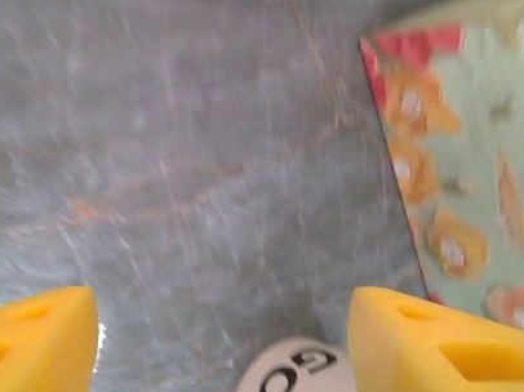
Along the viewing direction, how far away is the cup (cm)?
The cup sits about 20.3 cm away.
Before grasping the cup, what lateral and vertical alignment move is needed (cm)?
3.1 cm right and 11.2 cm down in the gripper frame.
